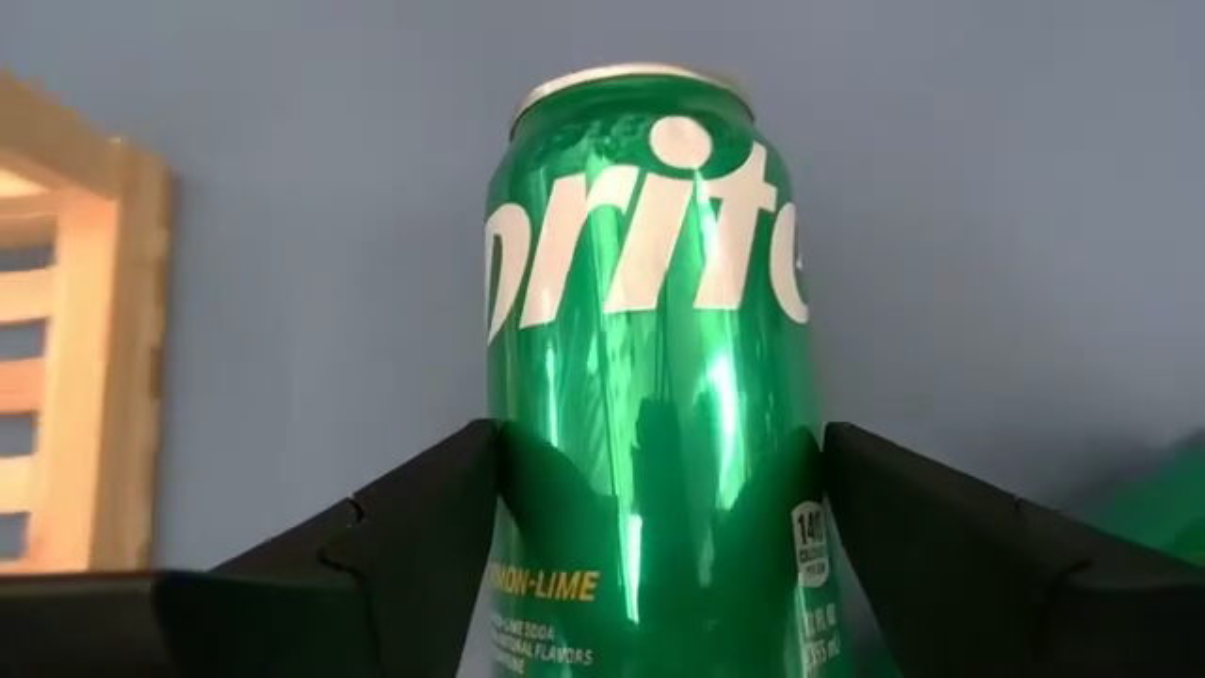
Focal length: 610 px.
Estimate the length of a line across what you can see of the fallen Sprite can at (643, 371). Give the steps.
Actual size ~ 5.3 cm
Opposite edges: (491, 372), (809, 370)
Size in pixels = sqrt((809 - 491)**2 + (372 - 370)**2) = 318 px
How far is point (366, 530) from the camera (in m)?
0.066
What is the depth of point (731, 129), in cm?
10.0
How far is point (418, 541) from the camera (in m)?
0.070
